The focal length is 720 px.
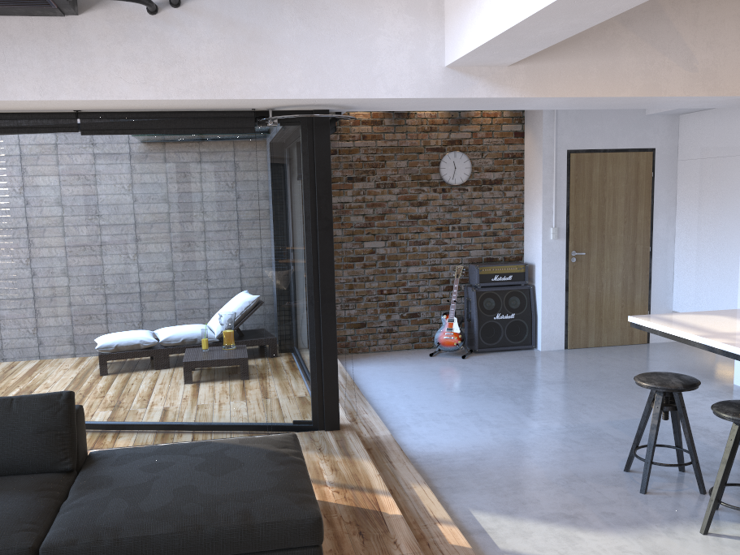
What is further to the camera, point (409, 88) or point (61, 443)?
point (409, 88)

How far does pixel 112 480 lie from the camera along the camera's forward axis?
2978 millimetres

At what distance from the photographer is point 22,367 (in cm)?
489

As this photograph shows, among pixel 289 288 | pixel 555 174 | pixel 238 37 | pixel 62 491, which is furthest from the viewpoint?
pixel 555 174

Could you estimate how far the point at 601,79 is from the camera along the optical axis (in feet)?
14.0

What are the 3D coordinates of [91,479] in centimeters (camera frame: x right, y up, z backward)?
(-118, -86, -302)

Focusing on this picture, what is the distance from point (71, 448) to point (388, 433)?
2298 mm

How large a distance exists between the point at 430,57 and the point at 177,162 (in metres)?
1.74

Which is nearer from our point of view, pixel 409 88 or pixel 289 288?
pixel 409 88

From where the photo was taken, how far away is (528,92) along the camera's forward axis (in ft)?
13.7

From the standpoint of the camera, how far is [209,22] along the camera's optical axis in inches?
149

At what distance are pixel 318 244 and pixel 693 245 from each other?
4.85 metres

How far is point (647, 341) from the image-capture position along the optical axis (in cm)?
803

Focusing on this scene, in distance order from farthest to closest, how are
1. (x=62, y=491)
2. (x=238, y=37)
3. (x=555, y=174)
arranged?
(x=555, y=174), (x=238, y=37), (x=62, y=491)

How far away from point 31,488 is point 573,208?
6.14 meters

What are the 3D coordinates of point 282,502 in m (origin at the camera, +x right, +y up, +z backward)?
(-0.34, -0.86, -2.73)

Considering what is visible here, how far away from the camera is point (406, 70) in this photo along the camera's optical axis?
402 centimetres

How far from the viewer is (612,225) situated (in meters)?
7.78

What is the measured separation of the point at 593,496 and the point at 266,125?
294 cm

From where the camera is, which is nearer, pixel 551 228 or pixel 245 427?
pixel 245 427

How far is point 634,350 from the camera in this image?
25.2 ft

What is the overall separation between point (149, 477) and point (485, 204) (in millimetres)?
5681

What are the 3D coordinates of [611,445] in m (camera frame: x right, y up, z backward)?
(1.63, -1.14, -4.88)
